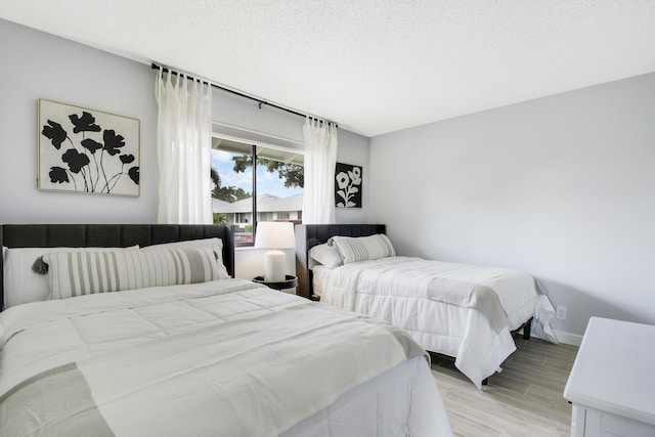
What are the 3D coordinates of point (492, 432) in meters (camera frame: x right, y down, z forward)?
(0.94, 1.22, 1.70)

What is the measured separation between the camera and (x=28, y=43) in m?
1.99

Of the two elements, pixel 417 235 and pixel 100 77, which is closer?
pixel 100 77

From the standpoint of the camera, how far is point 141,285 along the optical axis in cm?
187

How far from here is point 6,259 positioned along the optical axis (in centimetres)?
172

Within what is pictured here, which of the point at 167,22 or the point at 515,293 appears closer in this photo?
the point at 167,22

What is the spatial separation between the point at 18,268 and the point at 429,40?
292 centimetres

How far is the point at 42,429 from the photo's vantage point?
0.65 m

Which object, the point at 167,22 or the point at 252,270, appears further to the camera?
the point at 252,270

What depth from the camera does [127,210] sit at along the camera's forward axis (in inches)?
93.7

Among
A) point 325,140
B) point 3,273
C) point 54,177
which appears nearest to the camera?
point 3,273

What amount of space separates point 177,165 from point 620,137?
3.94 meters

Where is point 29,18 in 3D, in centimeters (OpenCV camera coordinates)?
(-190, -127, 190)

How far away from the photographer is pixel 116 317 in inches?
54.2

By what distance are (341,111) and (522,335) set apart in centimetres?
314

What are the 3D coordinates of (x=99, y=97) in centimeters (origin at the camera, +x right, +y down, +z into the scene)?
(-173, -92, 226)

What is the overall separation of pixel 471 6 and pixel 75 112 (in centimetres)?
272

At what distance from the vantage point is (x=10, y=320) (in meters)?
1.36

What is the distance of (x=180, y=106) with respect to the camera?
8.45 feet

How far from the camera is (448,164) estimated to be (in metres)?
3.77

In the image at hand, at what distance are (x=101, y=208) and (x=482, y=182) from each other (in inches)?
148

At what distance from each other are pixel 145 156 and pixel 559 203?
3874 mm

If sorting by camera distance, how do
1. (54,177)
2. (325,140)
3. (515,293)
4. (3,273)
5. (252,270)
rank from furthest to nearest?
(325,140) > (252,270) > (515,293) > (54,177) > (3,273)
